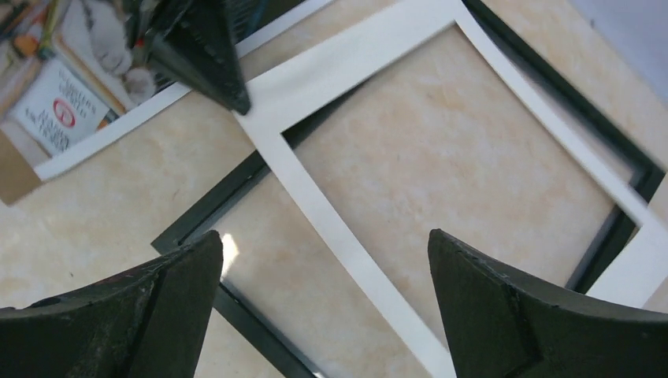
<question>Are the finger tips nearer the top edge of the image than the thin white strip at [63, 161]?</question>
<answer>no</answer>
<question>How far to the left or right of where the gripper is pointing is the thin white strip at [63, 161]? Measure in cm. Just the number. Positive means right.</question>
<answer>-22.7</answer>
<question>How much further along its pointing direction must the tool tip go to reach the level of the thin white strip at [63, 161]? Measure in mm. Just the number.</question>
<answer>125</answer>
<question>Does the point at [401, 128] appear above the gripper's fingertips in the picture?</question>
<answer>yes</answer>
